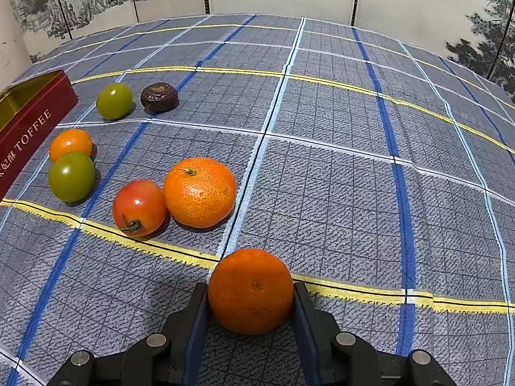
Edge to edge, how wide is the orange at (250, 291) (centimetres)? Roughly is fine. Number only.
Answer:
4
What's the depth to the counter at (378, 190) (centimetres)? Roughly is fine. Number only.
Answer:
16
